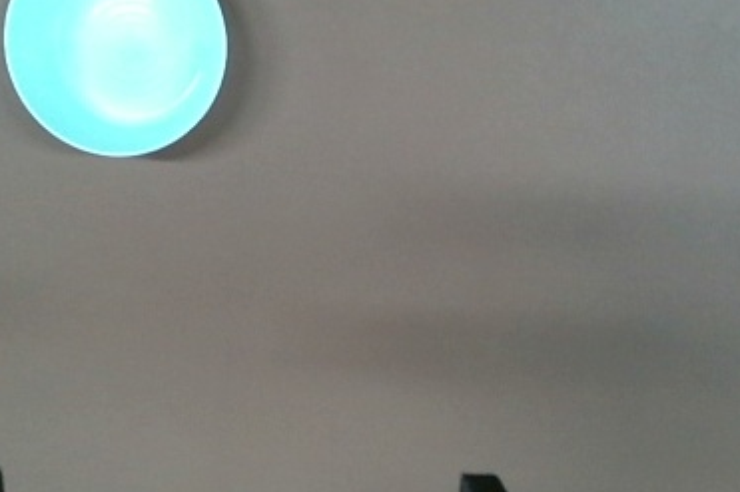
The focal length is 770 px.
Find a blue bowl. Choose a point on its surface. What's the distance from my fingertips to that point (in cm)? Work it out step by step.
Where the fingertips would meet: at (239, 490), depth ≈ 16.4 cm
Blue bowl: at (116, 40), depth ≈ 44.8 cm
Forward = object depth - fingertip depth = 44.8 - 16.4 = 28.4 cm
Right of the fingertips ≈ -9.0 cm
Down from the fingertips ≈ -15.8 cm
Total distance = sqrt(forward^2 + right^2 + down^2) = sqrt(28.4^2 + (-9.0)^2 + (-15.8)^2) = 33.7 cm
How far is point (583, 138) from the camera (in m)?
0.458
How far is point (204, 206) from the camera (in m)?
0.469
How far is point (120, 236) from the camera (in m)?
0.473
